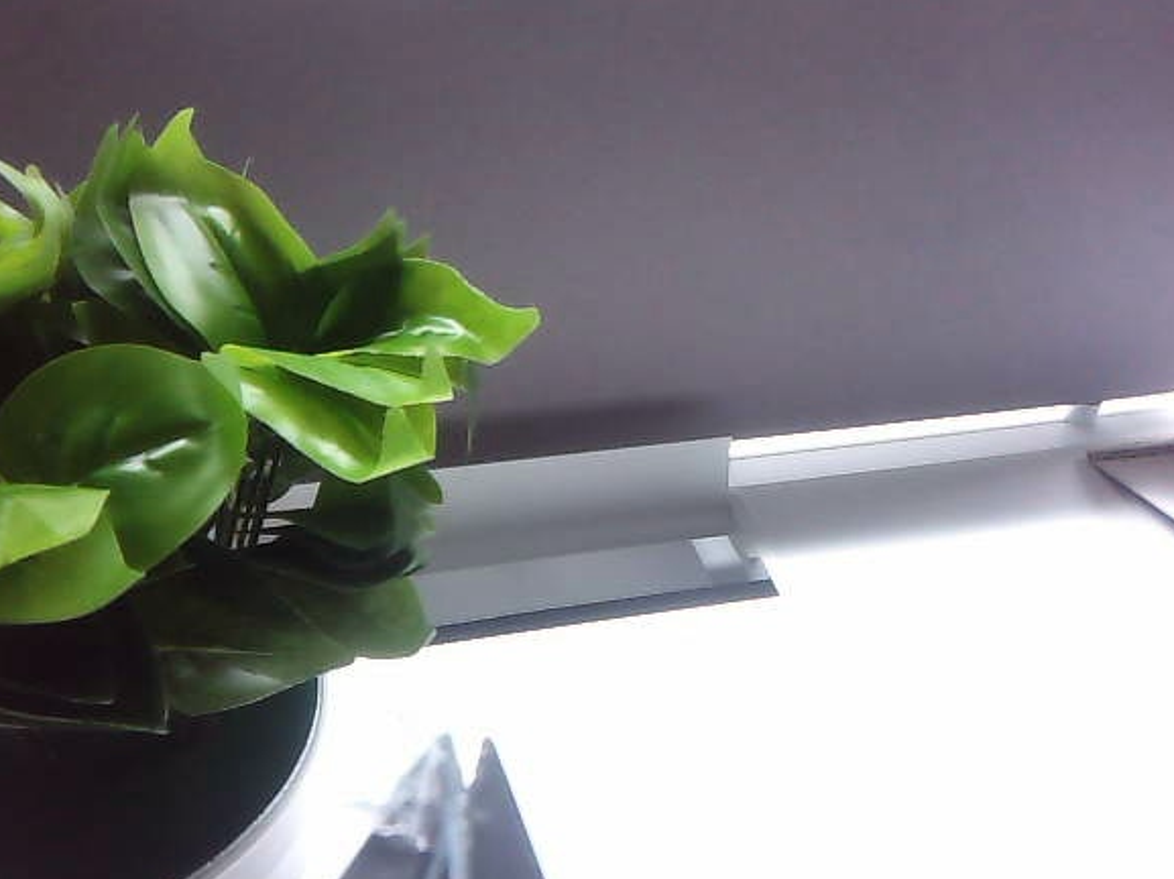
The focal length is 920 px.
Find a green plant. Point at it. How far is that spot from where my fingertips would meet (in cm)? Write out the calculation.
Where the fingertips would meet: at (460, 773), depth ≈ 9.5 cm
Green plant: at (123, 359), depth ≈ 20.3 cm
Ahead = object depth - fingertip depth = 20.3 - 9.5 = 10.8 cm
Right of the fingertips ≈ -8.4 cm
Down from the fingertips ≈ -4.8 cm
Distance = sqrt(ahead^2 + right^2 + down^2) = sqrt(10.8^2 + (-8.4)^2 + (-4.8)^2) = 14.5 cm
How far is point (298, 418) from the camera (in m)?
0.21
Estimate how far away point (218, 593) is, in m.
0.23
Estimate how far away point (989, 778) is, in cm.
46.0
